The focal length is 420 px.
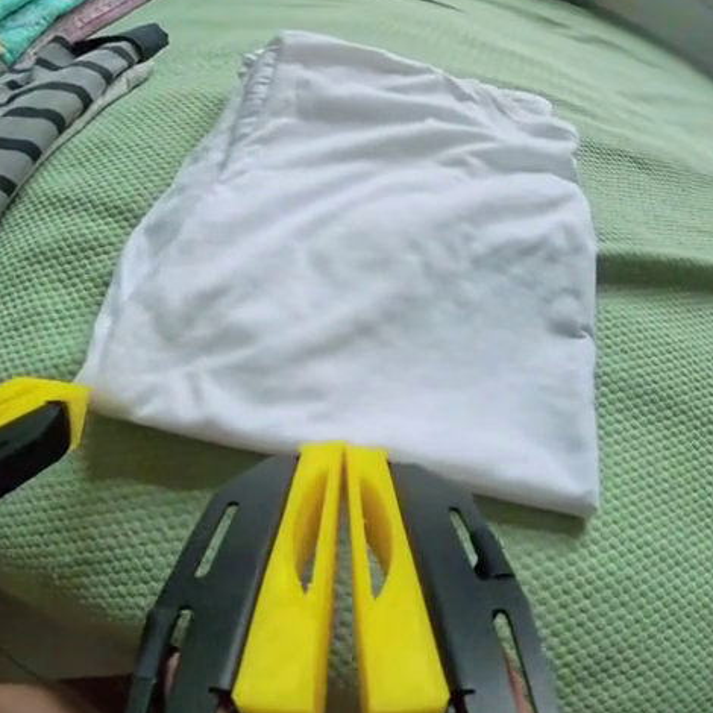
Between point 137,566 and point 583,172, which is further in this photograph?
point 583,172

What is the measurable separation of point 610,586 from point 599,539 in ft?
0.087

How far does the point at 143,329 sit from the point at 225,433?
0.235ft

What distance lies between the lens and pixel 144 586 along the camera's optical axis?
7.09 inches

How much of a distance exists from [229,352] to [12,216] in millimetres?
263

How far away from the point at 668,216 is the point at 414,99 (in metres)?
0.265

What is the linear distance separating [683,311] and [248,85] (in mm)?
375

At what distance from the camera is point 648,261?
0.949 ft

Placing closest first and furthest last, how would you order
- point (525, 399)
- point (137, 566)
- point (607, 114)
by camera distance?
point (137, 566), point (525, 399), point (607, 114)

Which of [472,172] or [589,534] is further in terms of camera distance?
[472,172]

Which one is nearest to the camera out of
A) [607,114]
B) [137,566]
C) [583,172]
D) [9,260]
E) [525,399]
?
[137,566]

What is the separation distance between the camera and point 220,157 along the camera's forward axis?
27.8 cm

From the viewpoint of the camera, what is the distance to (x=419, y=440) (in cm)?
20.3

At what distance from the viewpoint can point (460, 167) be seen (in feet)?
1.007

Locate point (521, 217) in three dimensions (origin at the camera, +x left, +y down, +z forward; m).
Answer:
(-0.110, -0.098, 0.277)

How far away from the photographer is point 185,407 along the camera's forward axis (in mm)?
195

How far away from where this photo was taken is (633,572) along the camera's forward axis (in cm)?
18.5

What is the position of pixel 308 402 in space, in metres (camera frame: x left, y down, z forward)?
(0.023, 0.022, 0.207)

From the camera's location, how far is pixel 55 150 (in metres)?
0.314

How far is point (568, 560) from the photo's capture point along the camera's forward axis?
18.7 centimetres

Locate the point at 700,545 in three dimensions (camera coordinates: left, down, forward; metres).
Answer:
(-0.216, 0.103, 0.195)

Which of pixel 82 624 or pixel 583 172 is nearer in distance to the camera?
pixel 82 624
